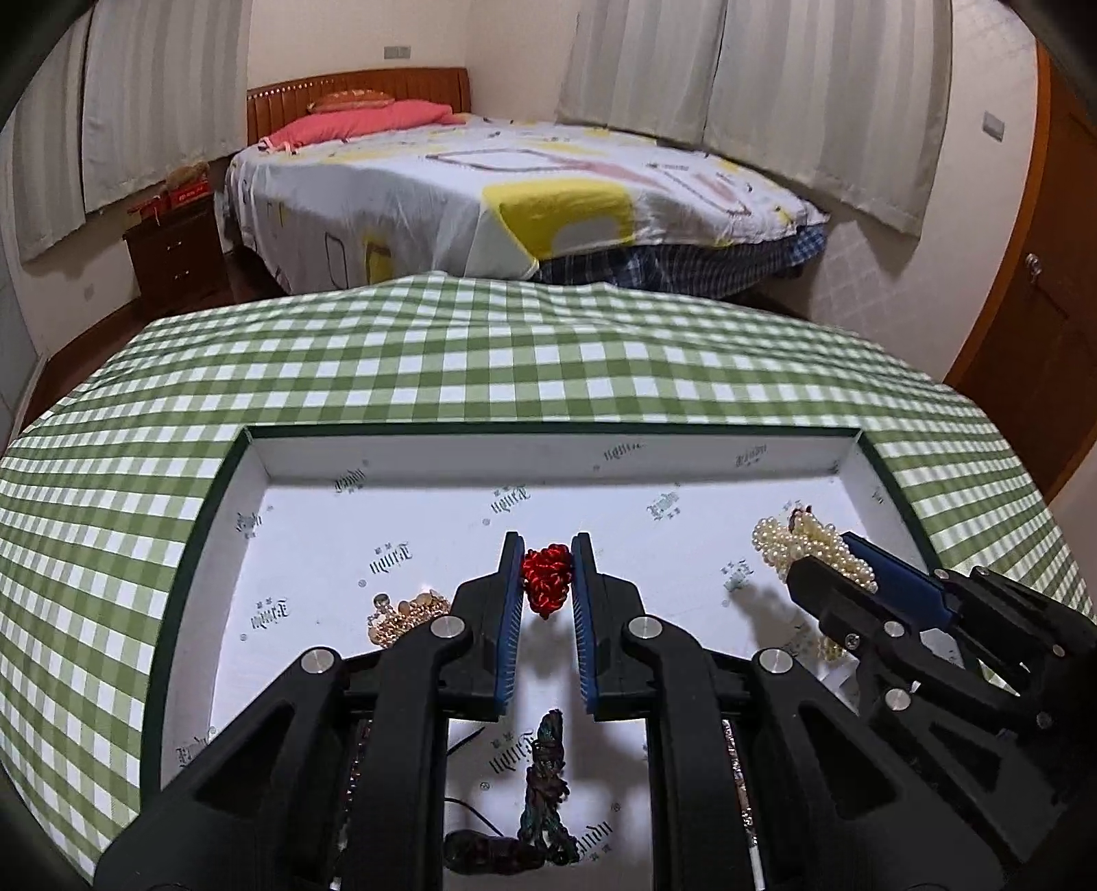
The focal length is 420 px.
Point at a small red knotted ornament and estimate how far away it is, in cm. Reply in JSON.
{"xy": [547, 580], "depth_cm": 11.4}
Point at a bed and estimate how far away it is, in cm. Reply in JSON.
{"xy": [522, 186], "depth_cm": 38.0}
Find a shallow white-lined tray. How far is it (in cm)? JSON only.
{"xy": [549, 441], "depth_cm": 17.8}
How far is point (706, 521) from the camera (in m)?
0.184
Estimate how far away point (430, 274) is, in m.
0.368
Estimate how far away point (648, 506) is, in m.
0.188
